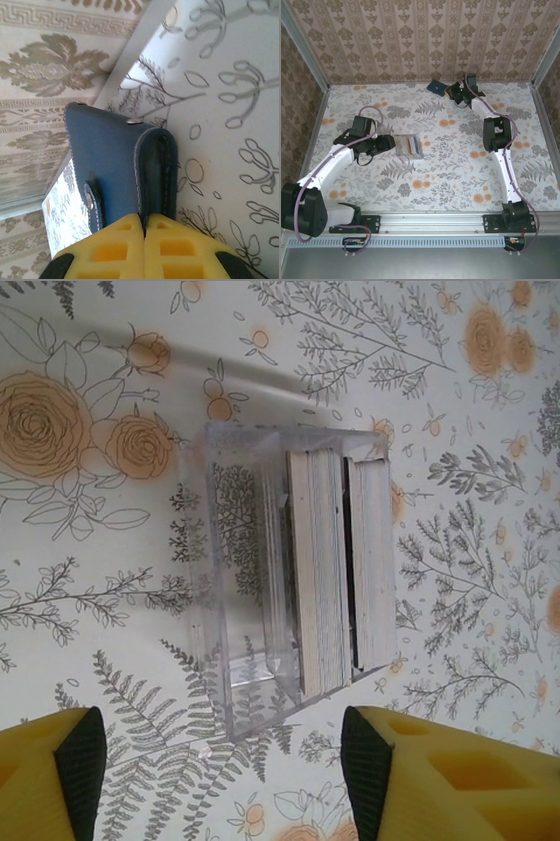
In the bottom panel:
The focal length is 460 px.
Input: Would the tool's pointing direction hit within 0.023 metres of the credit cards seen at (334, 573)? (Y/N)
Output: N.
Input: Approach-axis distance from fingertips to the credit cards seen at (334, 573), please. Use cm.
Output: 7.1 centimetres.
